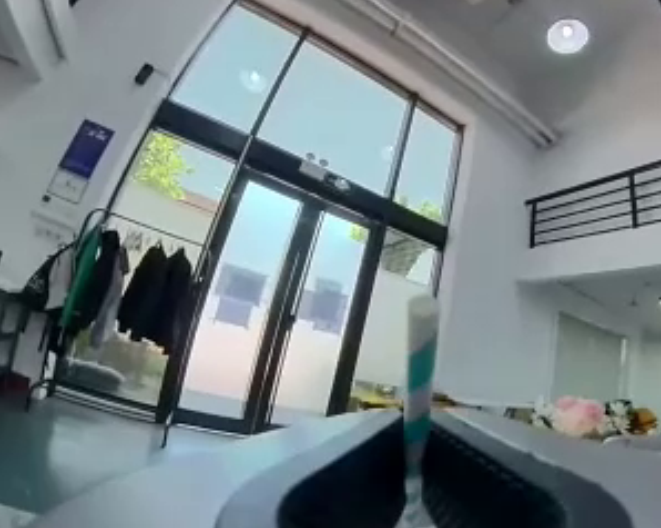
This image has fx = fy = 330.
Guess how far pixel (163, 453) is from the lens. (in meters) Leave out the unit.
2.150
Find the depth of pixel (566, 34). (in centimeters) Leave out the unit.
290.5
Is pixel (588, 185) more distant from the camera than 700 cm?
No.
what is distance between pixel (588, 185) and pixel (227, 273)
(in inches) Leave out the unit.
177.6
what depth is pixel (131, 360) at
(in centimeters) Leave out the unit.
288.4
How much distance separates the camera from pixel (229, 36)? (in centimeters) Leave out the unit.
342.0
